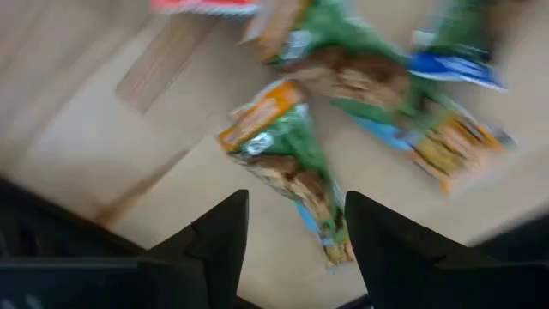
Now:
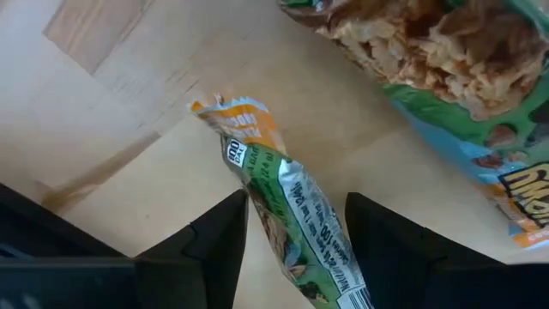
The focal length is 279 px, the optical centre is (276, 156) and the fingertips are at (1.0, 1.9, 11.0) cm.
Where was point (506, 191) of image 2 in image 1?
[419, 155]
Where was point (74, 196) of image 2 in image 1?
[120, 208]
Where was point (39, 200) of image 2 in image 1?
[92, 217]
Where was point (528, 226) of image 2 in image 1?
[443, 177]
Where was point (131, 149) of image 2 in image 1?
[169, 163]
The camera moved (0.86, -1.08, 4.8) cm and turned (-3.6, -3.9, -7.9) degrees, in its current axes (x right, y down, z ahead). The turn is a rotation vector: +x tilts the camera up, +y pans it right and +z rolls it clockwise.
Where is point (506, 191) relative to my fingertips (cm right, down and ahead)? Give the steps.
Match in image 1: (419, 155)
Lens distortion: small
Corrected for the turn = (419, 155) rotated by (3.6, 3.9, 7.9) degrees = (444, 159)
Shift in x = 444 − 506 = -62 px
Pixels from centre = 444 − 276 = 168 px
Depth = (focal length × move right − pixels from centre × move ahead) / shift = (279 × 0.86 − 168 × 4.8) / (-62) = (239.94 − 806.4) / (-62) = -566.46 / (-62) = 9.1 cm
Right of the camera ≈ 7.7 cm
Down from the camera ≈ 1.2 cm
Offset = (right, down, depth) − fingertips = (7.7, 1.2, 9.1) − (1.0, 1.9, 11.0) = (6.7, -0.7, -1.9) cm
Between the fingers? no
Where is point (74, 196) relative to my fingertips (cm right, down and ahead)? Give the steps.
Match in image 1: (120, 208)
Lens distortion: small
Corrected for the turn = (120, 208) rotated by (3.6, 3.9, 7.9) degrees = (141, 169)
Shift in x = 141 − 74 = 67 px
Pixels from centre = 141 − 276 = -135 px
Depth = (focal length × move right − pixels from centre × move ahead) / shift = (279 × 0.86 − (-135) × 4.8) / 67 = (239.94 − (-648)) / 67 = 887.94 / 67 = 13.3 cm
Right of the camera ≈ -9.8 cm
Down from the camera ≈ 2.0 cm
Offset = (right, down, depth) − fingertips = (-9.8, 2.0, 13.3) − (1.0, 1.9, 11.0) = (-10.8, 0.1, 2.3) cm
Between the fingers? no
